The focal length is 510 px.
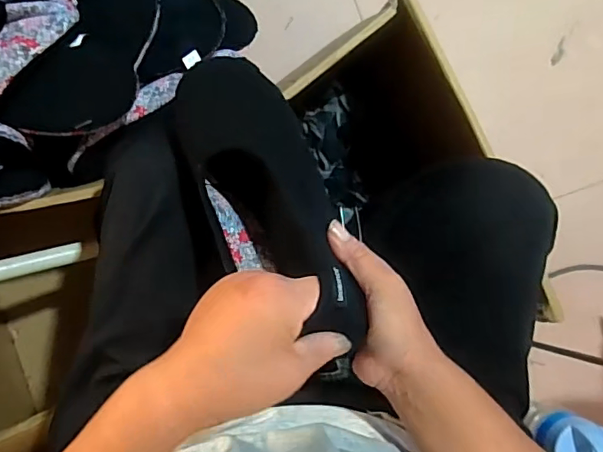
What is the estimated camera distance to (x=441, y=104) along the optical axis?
0.63m

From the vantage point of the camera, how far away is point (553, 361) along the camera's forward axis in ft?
2.98

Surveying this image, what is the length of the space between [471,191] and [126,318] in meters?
0.34

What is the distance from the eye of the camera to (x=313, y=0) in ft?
3.05

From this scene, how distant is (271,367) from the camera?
304mm

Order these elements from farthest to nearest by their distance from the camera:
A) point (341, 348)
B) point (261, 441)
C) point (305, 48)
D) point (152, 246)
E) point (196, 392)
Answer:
1. point (305, 48)
2. point (152, 246)
3. point (261, 441)
4. point (341, 348)
5. point (196, 392)

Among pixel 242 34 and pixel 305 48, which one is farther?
pixel 305 48

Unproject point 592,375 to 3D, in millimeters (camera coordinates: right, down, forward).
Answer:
(494, 254, 903)

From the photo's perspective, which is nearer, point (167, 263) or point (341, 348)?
point (341, 348)

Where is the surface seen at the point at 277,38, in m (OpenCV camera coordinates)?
(-0.043, -0.333, 0.897)

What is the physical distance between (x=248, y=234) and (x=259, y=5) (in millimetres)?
651

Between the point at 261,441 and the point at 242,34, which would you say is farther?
the point at 242,34

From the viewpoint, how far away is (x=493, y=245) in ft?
1.64

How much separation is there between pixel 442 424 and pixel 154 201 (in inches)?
11.15

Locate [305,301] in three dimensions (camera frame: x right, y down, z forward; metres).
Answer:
(0.002, 0.046, 0.316)

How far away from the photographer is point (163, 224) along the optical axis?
0.43 metres

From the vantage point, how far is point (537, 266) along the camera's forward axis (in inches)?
19.93

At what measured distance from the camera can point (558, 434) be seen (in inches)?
25.99

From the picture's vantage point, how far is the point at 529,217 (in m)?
0.49

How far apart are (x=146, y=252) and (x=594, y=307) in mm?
829

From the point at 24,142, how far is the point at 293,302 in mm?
404

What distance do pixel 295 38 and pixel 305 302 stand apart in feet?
2.29

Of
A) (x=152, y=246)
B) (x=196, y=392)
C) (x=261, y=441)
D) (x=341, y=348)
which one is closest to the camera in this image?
(x=196, y=392)
